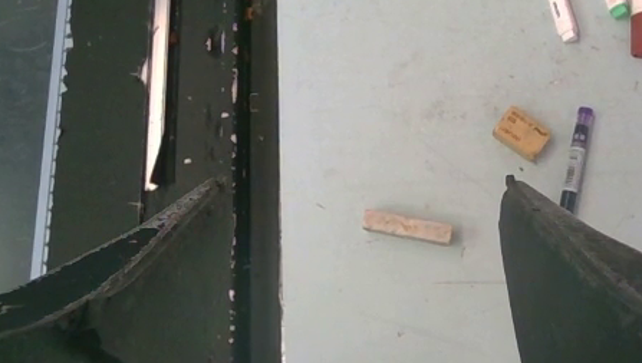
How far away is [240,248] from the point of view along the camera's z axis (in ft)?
1.328

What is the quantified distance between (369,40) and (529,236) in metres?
0.322

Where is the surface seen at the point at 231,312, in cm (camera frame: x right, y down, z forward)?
(-5.4, 8.0, 39.6)

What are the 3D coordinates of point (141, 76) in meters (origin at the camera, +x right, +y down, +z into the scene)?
(-0.121, -0.072, 0.427)

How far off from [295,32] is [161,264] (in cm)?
34.9

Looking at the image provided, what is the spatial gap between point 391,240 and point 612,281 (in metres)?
0.311

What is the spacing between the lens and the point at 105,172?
417 millimetres

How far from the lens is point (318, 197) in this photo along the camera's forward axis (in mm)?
406

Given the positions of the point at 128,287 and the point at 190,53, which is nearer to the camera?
the point at 128,287

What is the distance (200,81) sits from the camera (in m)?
0.426

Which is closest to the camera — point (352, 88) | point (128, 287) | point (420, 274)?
point (128, 287)

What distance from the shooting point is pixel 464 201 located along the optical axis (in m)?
0.396

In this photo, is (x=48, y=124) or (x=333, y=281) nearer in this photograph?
(x=333, y=281)

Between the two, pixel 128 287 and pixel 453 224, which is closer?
pixel 128 287

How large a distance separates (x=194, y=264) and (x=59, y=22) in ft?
1.251

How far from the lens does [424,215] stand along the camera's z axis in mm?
397

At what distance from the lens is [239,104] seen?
42.3 cm

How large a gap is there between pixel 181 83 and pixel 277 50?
0.069 metres

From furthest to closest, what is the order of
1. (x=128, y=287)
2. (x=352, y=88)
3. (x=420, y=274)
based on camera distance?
(x=352, y=88), (x=420, y=274), (x=128, y=287)

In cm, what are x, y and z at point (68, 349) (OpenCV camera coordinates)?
(-2.7, 1.8, 7.2)

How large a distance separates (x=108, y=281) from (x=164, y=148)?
338 mm

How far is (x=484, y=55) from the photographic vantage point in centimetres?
41.3

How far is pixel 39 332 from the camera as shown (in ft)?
0.228
